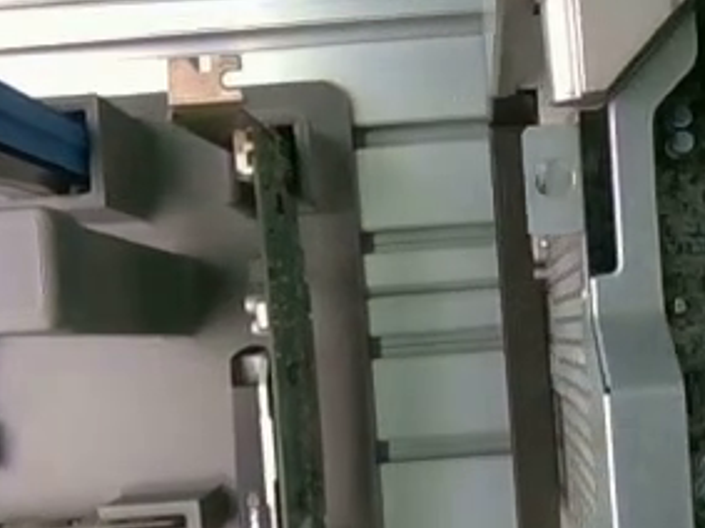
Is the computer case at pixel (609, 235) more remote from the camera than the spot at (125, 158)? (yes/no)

no

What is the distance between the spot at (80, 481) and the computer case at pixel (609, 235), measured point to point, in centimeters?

about 23.9 cm

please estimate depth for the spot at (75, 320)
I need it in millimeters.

about 248 mm

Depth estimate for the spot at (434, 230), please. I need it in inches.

about 14.6 in

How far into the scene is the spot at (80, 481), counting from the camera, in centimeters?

about 37.3 cm

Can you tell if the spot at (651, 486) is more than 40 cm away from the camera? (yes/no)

no

